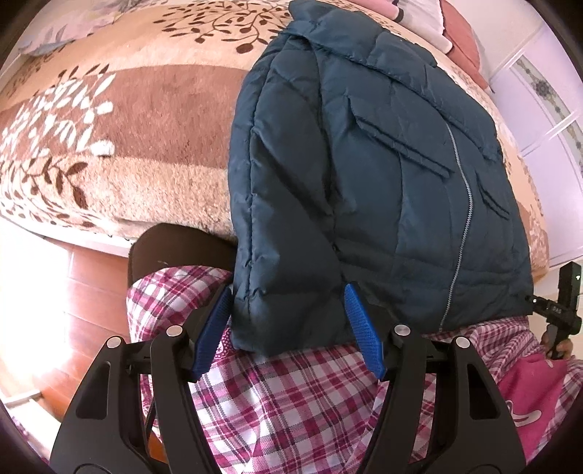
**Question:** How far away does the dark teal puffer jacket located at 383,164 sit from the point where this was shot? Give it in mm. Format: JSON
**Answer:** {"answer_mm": 169}

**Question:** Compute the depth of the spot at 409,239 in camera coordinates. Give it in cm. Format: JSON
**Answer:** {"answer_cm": 17.0}

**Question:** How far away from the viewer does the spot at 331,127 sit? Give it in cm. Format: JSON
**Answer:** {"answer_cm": 16.9}

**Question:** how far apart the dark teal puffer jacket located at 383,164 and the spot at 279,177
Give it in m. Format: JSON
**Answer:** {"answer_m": 0.098}

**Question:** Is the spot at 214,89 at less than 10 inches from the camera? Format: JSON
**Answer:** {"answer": true}

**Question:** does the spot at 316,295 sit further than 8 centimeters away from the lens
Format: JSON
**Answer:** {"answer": true}

